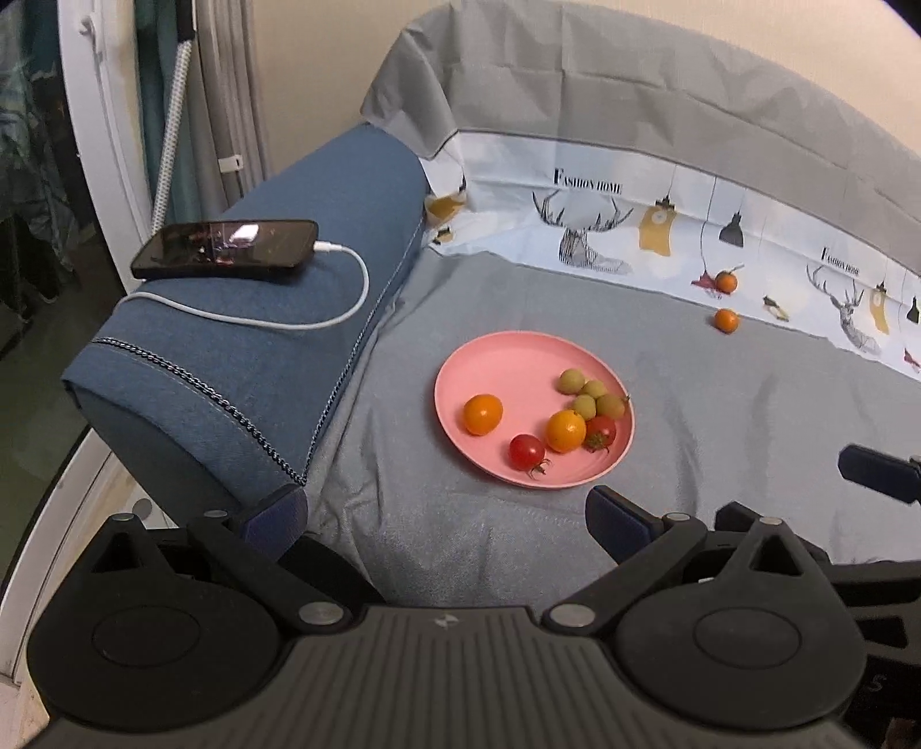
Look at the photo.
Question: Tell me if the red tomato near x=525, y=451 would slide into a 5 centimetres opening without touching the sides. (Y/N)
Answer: Y

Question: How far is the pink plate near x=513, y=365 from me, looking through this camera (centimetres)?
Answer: The depth is 45.7 centimetres.

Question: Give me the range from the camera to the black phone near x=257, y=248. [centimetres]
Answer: 30.6 centimetres, roughly.

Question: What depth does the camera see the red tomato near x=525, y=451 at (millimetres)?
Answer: 362 millimetres or so.

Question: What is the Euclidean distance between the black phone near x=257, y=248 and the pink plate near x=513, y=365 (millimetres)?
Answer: 282 millimetres or so.

